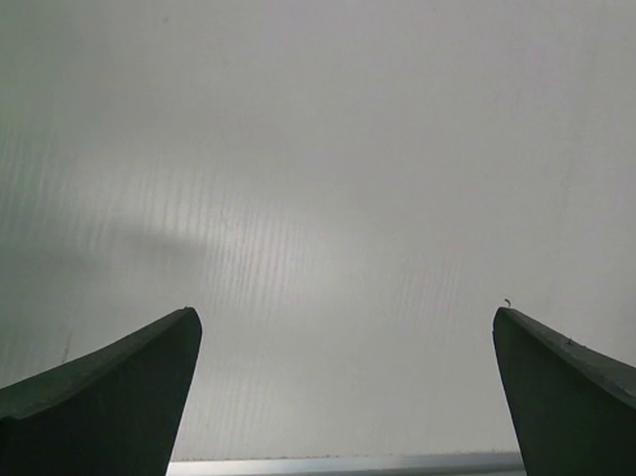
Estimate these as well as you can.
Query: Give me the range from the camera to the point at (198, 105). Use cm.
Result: 27.2 centimeters.
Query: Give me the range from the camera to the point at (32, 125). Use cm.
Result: 24.0 centimeters.
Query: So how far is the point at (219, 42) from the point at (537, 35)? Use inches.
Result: 9.8 inches.
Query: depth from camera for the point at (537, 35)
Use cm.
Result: 37.9 centimeters.
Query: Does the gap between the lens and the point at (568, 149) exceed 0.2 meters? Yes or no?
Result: Yes.
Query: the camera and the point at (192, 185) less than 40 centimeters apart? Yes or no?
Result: Yes.
